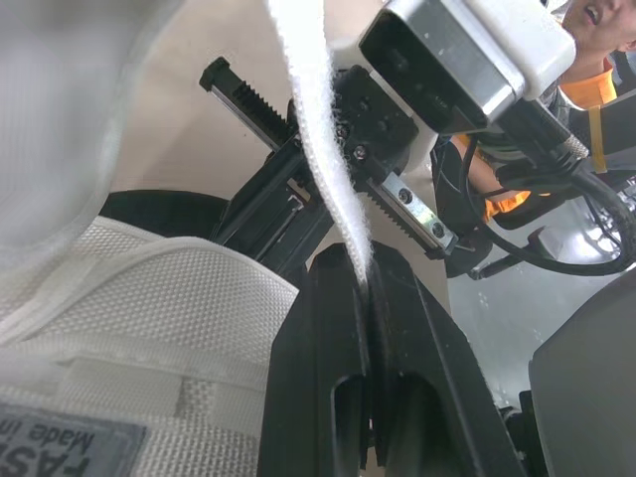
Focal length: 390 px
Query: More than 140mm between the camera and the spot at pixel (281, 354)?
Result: no
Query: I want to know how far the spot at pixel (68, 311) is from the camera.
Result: 79mm
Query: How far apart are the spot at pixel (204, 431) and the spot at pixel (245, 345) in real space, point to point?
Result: 21mm
